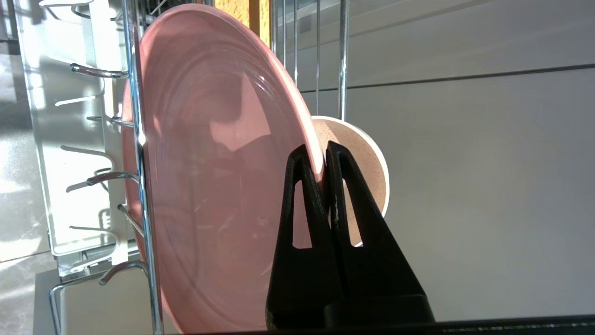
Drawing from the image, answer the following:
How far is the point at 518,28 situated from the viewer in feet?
0.881

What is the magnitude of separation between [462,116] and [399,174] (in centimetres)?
10.1

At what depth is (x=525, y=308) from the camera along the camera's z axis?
28.9 cm

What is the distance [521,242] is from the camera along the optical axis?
28.6 cm

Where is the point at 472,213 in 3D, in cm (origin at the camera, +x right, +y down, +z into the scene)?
(18.6, 4.2, 31.8)

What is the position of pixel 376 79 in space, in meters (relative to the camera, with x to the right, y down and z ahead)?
(0.103, -0.122, 0.389)

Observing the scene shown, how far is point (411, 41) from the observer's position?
34.7cm

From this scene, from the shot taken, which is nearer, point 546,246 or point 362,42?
point 546,246

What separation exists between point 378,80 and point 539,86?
0.171m

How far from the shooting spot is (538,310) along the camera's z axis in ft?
0.922

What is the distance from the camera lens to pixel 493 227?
304 mm

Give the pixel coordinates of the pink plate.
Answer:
(209, 177)

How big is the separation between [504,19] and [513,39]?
2.1 centimetres

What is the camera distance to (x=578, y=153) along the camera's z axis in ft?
0.811

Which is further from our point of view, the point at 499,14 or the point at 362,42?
the point at 362,42

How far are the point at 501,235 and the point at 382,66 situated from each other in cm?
23.3

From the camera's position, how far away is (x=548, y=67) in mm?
256
